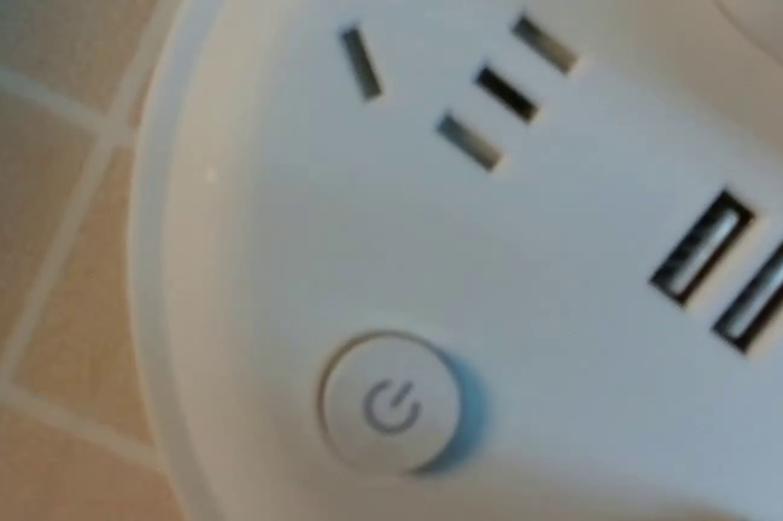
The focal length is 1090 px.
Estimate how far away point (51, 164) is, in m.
0.148
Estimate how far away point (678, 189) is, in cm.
11.8
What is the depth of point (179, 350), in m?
0.124
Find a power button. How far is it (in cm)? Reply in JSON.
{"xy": [391, 402], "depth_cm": 12.0}
